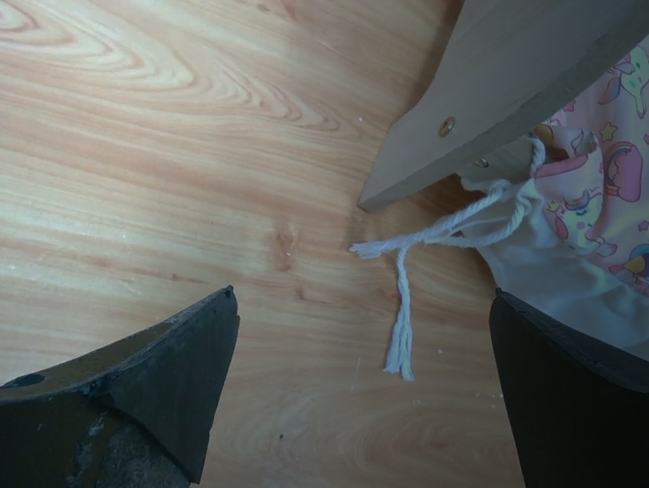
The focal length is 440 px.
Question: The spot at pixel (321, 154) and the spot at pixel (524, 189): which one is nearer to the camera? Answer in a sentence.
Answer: Between the spot at pixel (524, 189) and the spot at pixel (321, 154), the nearer to the camera turns out to be the spot at pixel (524, 189).

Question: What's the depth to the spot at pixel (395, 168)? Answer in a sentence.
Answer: From the viewpoint of this photo, the spot at pixel (395, 168) is 278 millimeters away.

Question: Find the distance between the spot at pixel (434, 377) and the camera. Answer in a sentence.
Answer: From the lens, the spot at pixel (434, 377) is about 313 millimeters away.

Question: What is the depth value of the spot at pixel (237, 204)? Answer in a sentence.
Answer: Measured from the camera, the spot at pixel (237, 204) is 284 millimeters away.

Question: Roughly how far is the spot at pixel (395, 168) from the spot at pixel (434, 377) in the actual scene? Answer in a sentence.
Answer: A straight line from the spot at pixel (395, 168) to the spot at pixel (434, 377) would be 154 millimeters long.

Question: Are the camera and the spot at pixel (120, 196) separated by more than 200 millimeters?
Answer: Yes.

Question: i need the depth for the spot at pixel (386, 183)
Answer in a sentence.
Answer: Relative to the camera, the spot at pixel (386, 183) sits at a depth of 280 millimeters.

